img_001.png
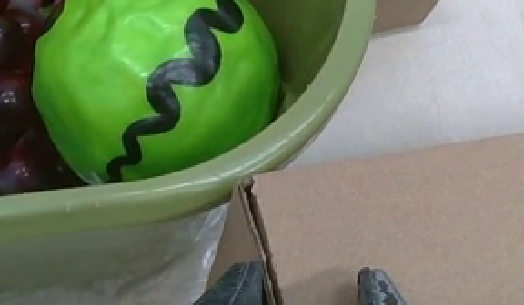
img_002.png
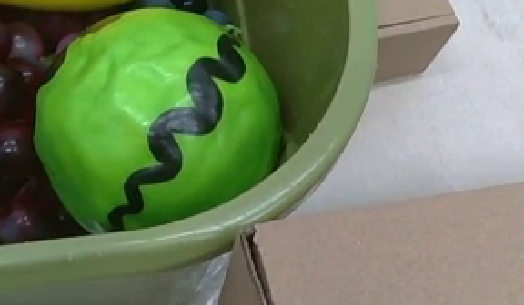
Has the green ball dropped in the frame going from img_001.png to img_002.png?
yes
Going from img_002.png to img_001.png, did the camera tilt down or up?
down
